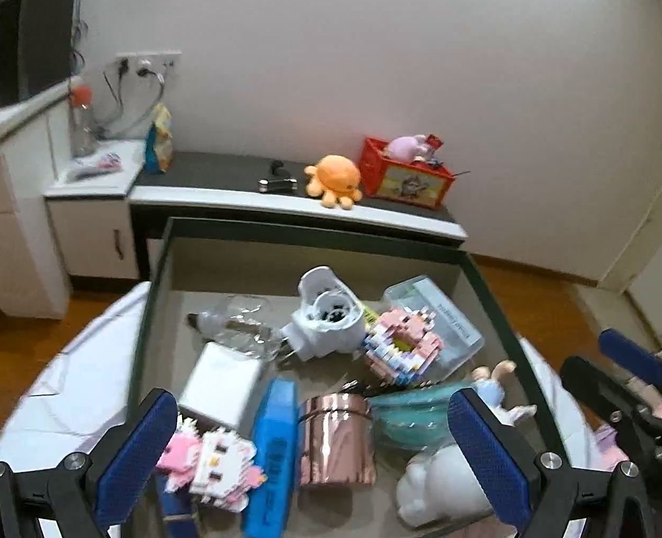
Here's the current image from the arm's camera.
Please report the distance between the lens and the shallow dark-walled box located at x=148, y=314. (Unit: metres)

Somewhere near 0.172 metres.

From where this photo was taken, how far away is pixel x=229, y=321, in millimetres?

Approximately 215 millimetres.

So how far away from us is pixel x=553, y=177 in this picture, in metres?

That's 1.526 metres.

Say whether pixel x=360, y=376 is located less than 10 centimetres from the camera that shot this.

nope

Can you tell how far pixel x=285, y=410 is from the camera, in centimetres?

18.4 centimetres.

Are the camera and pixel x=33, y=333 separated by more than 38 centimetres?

yep

